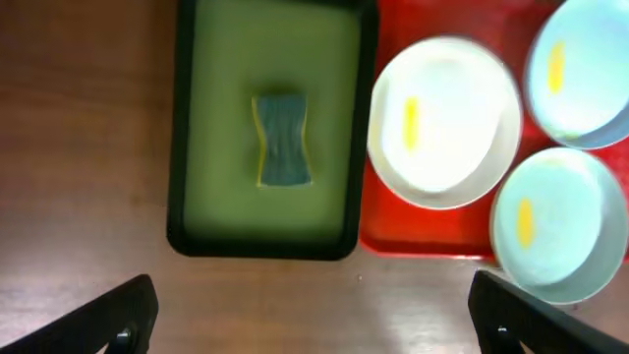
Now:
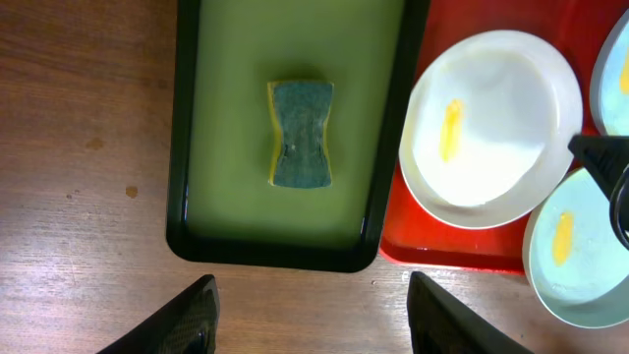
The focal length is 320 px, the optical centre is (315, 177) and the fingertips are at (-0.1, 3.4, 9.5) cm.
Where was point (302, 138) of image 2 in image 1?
[283, 142]
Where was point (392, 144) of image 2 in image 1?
[361, 139]
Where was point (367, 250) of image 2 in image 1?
[349, 238]
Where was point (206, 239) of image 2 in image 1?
[203, 240]
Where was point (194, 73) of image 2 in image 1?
[189, 94]
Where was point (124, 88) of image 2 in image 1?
[128, 111]
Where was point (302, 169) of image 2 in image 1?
[285, 169]
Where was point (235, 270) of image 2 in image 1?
[230, 270]
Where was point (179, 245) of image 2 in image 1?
[179, 244]
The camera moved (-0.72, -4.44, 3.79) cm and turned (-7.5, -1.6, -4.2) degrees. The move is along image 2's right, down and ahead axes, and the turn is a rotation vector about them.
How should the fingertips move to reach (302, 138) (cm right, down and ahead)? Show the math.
Same point in image 1: (283, 142)
Lens distortion: small
Without the rotation = (283, 142) rotated by (7.5, 1.6, 4.2) degrees = (296, 97)
Disparity in y = 97 - 138 = -41 px
Pixels from centre = 97 - 177 = -80 px
Depth = (focal length × move down - pixels from centre × move ahead) / disparity = (320 × (-4.44) - (-80) × 3.79) / (-41) = (-1420.8 - (-303.2)) / (-41) = -1117.6 / (-41) = 27.3 cm
Right of the camera = (x - centre x) × depth / focal length = (302 - 315) × 27.3 / 320 = -1.1 cm
Down from the camera = (y - centre y) × depth / focal length = (138 - 177) × 27.3 / 320 = -3.3 cm
From the fingertips = (right, down, depth) - fingertips = (-1.1, -3.3, 27.3) - (-0.1, 3.4, 9.5) = (-1.0, -6.7, 17.8) cm
Between the fingers? no
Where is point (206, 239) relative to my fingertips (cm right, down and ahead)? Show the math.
Same point in image 1: (203, 240)
Lens distortion: small
Without the rotation = (203, 240) rotated by (7.5, 1.6, 4.2) degrees = (212, 189)
Disparity in y = 189 - 239 = -50 px
Pixels from centre = 189 - 177 = 12 px
Depth = (focal length × move down - pixels from centre × move ahead) / disparity = (320 × (-4.44) - 12 × 3.79) / (-50) = (-1420.8 - 45.48) / (-50) = -1466.28 / (-50) = 29.3 cm
Right of the camera = (x - centre x) × depth / focal length = (206 - 315) × 29.3 / 320 = -10.0 cm
Down from the camera = (y - centre y) × depth / focal length = (239 - 177) × 29.3 / 320 = 5.7 cm
From the fingertips = (right, down, depth) - fingertips = (-10.0, 5.7, 29.3) - (-0.1, 3.4, 9.5) = (-9.9, 2.3, 19.8) cm
Between the fingers? no
